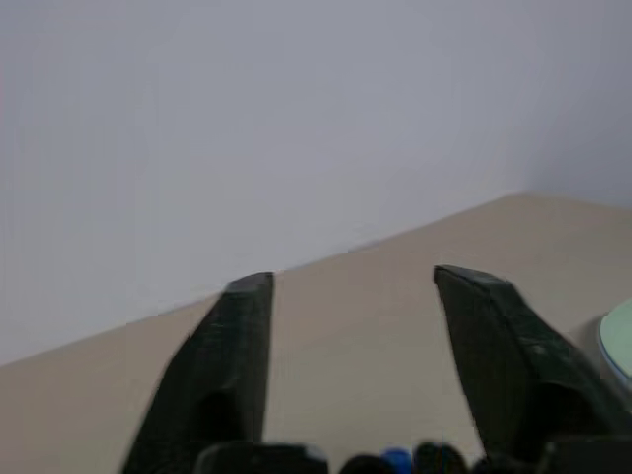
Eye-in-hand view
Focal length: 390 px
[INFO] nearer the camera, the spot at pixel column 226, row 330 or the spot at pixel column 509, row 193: the spot at pixel column 226, row 330
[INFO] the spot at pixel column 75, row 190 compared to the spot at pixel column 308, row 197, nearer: the spot at pixel column 75, row 190
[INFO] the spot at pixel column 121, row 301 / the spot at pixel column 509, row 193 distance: 72.0cm
